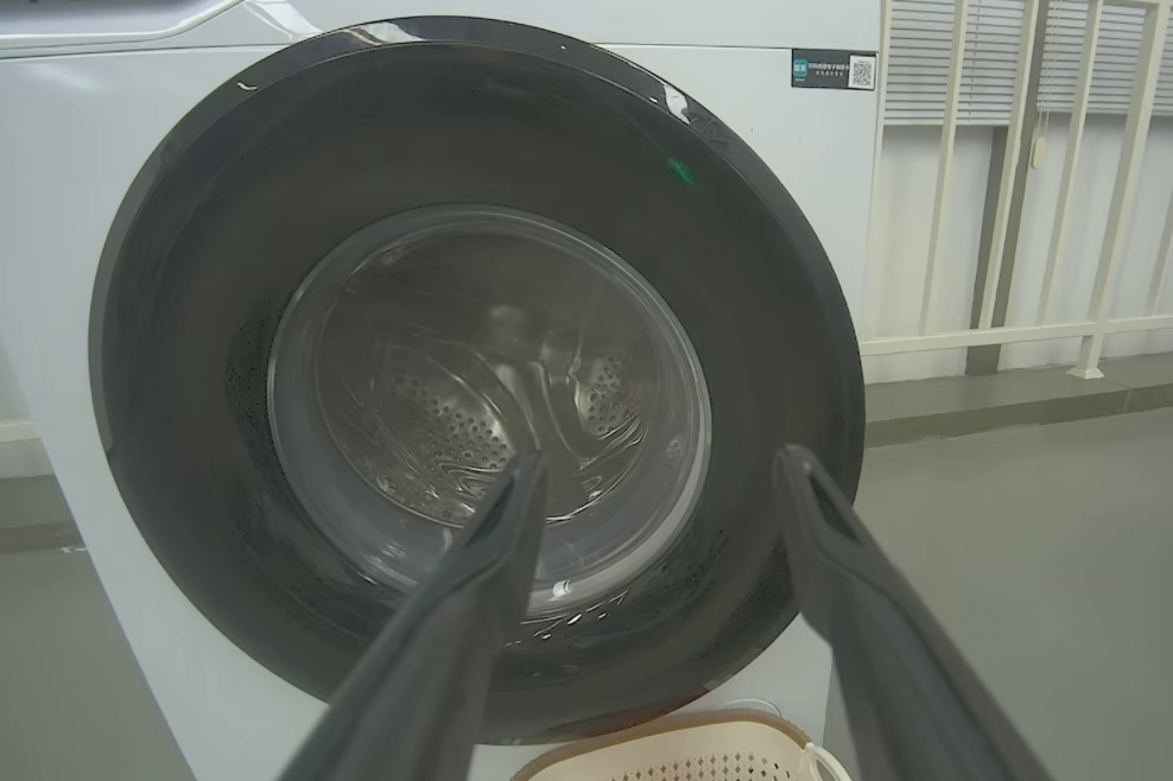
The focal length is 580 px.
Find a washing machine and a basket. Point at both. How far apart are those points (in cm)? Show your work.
Washing machine: at (416, 209), depth ≈ 35.4 cm
Basket: at (733, 753), depth ≈ 53.9 cm
Difference in the image plane ≈ 50.8 cm
Depth difference = 53.9 - 35.4 = 18.5 cm
Total distance = √(difference in the image plane² + depth difference²) = √(50.8² + 18.5²) = 54.1 cm
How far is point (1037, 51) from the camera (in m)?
1.35
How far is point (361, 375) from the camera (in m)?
0.43
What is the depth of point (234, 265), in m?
0.33
